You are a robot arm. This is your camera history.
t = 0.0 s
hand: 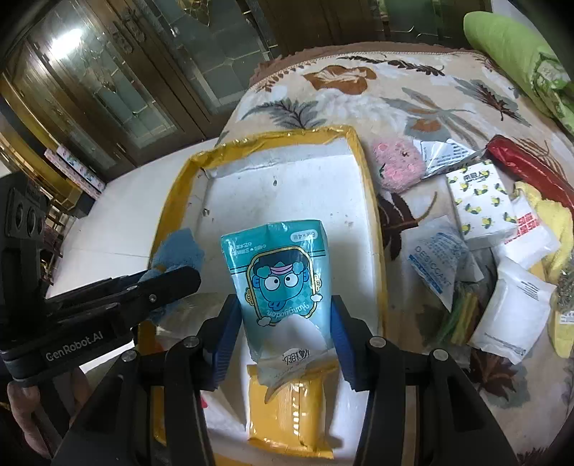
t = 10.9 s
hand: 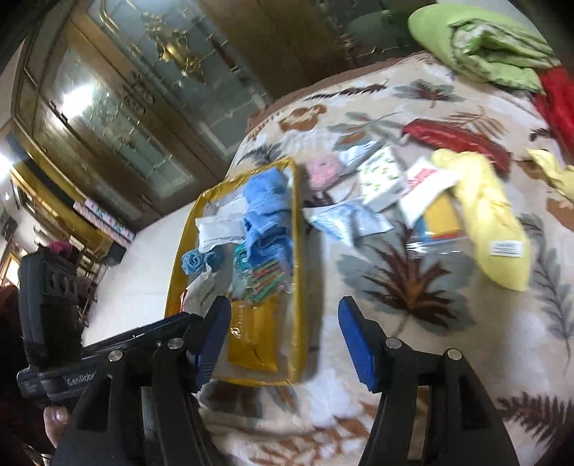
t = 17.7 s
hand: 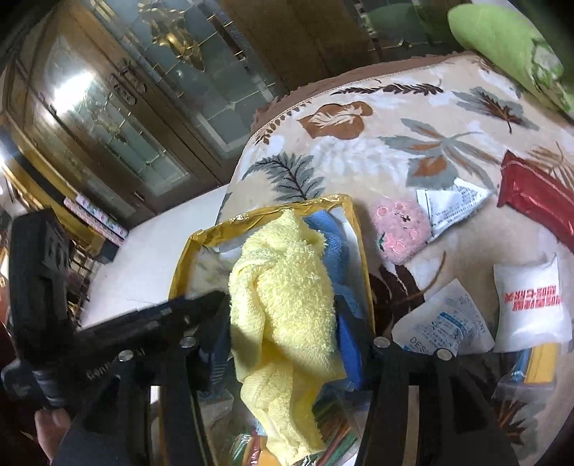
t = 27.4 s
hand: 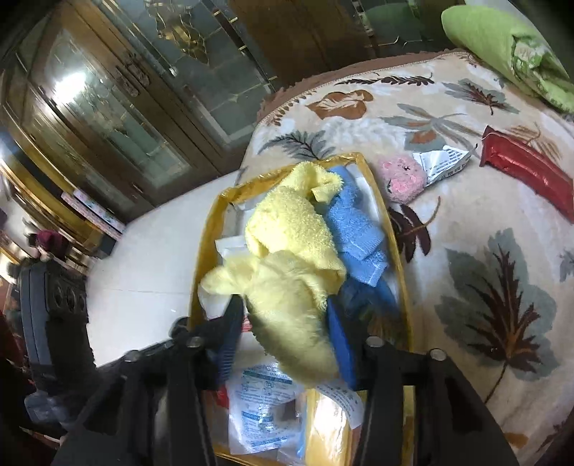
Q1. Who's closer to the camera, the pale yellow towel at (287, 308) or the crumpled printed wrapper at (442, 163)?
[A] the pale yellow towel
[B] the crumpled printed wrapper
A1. A

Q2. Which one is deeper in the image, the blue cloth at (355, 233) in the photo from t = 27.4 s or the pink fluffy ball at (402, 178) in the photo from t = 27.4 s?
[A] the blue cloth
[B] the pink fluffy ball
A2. B

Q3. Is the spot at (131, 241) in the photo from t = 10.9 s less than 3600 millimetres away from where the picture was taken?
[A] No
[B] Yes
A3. B

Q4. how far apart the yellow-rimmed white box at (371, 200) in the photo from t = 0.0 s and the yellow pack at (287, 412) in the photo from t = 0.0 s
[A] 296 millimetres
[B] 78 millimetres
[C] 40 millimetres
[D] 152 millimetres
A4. D

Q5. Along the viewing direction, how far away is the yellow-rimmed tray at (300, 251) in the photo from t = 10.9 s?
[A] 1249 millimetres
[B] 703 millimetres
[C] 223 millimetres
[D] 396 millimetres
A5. C

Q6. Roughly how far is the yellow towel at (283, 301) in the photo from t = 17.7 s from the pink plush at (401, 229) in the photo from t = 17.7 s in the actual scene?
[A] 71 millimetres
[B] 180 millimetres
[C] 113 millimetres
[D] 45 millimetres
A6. C

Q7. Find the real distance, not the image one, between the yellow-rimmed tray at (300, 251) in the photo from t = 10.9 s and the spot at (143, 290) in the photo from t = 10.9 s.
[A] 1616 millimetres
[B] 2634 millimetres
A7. A

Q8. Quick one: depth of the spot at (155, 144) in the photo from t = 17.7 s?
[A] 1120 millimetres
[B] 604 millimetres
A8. A

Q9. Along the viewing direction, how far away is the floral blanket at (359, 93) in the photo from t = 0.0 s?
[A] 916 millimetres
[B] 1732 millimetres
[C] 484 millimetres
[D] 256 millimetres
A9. D

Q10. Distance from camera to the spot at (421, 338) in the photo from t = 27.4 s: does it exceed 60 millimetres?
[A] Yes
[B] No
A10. A

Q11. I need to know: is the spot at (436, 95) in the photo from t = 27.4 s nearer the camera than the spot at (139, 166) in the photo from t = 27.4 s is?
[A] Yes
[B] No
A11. A

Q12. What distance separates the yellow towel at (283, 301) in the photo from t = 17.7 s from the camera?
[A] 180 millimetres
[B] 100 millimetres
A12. B

